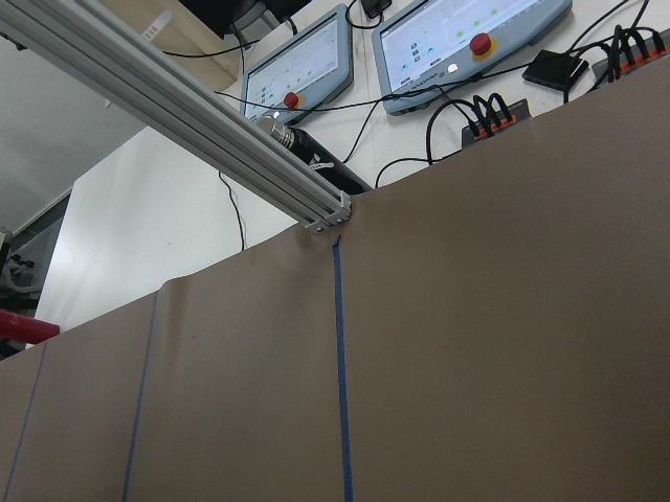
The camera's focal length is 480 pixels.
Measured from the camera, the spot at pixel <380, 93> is 85 cm away.
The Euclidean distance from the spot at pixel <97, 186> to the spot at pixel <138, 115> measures 119 cm.
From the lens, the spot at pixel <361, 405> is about 51 cm away.
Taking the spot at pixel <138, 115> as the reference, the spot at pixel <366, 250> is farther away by 13 cm.
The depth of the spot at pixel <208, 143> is 49 cm.
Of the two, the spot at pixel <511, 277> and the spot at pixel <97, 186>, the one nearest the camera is the spot at pixel <511, 277>.
